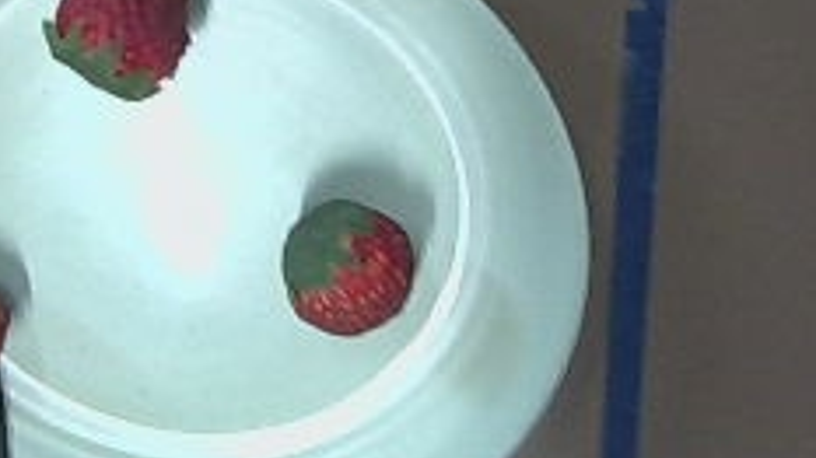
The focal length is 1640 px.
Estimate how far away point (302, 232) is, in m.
0.389
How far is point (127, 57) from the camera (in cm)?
35.9
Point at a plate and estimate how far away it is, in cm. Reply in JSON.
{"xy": [197, 445], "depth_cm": 42.8}
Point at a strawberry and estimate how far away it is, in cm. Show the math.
Location: (344, 256)
Opposite edges: (346, 201), (346, 333)
Apparent span = 333 - 201 = 132 px
Actual span: about 3.1 cm
Distance = focal length * actual span / apparent span = 1640 * 3.1 / 132 = 38.5 cm
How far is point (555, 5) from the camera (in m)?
0.384
